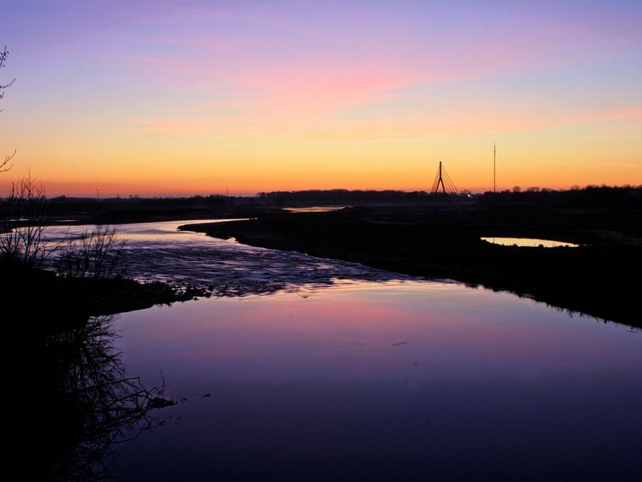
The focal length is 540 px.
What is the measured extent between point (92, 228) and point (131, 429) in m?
58.4

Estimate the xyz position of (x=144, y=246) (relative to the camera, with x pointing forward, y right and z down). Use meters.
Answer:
(41.33, -13.53, 0.42)

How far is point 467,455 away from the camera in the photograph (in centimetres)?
797

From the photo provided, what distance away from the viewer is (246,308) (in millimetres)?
18826

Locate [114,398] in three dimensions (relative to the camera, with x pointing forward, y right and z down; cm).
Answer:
(979, -374, 285)

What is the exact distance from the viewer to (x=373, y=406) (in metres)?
9.82

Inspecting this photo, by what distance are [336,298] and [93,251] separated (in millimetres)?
10310

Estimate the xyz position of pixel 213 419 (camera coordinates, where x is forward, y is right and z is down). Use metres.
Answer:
(9.14, -1.81, 3.02)

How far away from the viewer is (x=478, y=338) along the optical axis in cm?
1451

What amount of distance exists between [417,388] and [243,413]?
348 cm

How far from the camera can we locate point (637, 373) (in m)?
11.5

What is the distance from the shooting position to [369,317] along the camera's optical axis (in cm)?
1724

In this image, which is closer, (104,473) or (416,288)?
(104,473)

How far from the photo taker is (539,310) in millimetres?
18171

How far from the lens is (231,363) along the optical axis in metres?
12.4

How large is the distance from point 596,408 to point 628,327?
23.1ft

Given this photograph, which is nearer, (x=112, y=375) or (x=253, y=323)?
(x=112, y=375)

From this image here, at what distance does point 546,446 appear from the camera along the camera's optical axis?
8190 millimetres

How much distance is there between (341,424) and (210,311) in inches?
395

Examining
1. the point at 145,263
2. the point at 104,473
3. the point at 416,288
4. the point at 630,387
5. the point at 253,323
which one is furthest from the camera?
the point at 145,263

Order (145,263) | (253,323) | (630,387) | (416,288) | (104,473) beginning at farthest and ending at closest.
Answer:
(145,263) > (416,288) > (253,323) > (630,387) > (104,473)

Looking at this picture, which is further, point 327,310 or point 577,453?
point 327,310

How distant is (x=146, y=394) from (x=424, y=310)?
1062 centimetres
